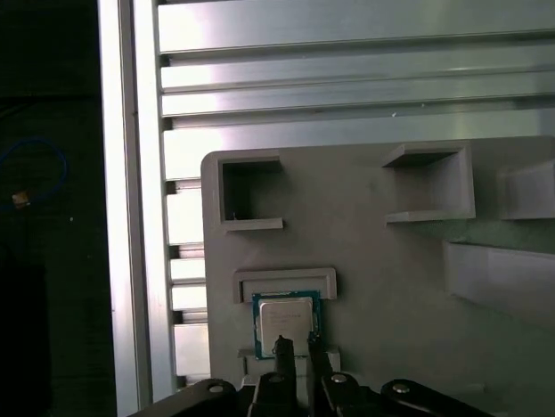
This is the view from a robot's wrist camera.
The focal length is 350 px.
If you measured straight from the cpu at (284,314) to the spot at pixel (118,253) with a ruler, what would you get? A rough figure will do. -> 11 cm
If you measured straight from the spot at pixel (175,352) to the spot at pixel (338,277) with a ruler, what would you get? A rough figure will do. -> 11 cm
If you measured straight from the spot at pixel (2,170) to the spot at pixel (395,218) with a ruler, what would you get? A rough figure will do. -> 130 cm
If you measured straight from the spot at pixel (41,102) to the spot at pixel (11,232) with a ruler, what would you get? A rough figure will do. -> 41 cm
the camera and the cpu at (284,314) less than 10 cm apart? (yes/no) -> no
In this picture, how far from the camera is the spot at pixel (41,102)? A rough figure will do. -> 109 cm
